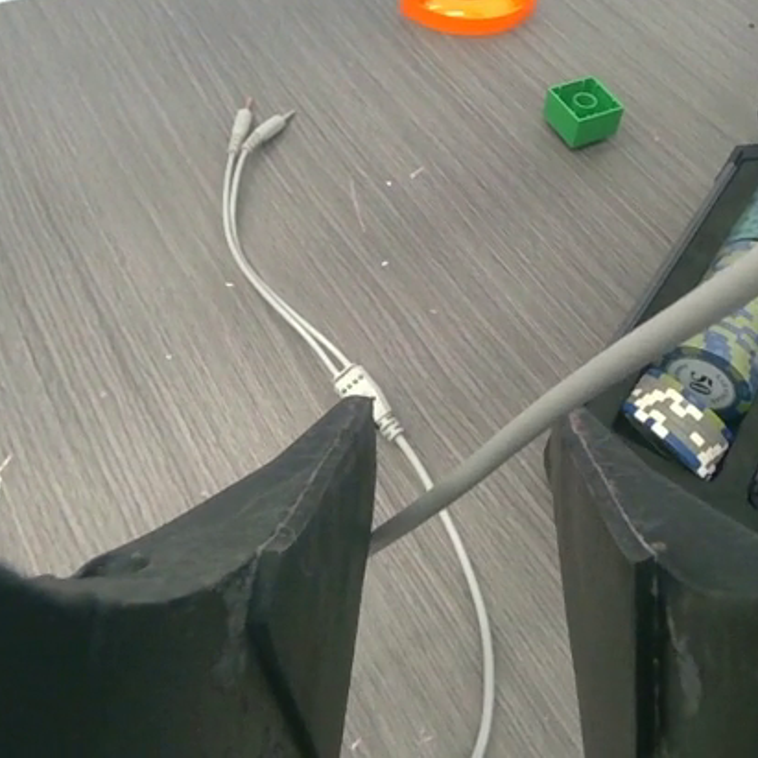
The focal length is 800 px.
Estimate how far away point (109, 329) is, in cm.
34.6
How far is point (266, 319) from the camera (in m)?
0.36
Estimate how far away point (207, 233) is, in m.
0.39
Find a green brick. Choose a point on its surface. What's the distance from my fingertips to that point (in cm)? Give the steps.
Where the fingertips would meet: at (459, 422), depth: about 14.9 cm
Green brick: at (587, 111), depth: about 44.3 cm
Forward = object depth - fingertip depth = 44.3 - 14.9 = 29.4 cm
Right of the fingertips: about 6.5 cm
Down from the fingertips: about -13.7 cm
Distance = sqrt(forward^2 + right^2 + down^2) = sqrt(29.4^2 + 6.5^2 + (-13.7)^2) = 33.1 cm
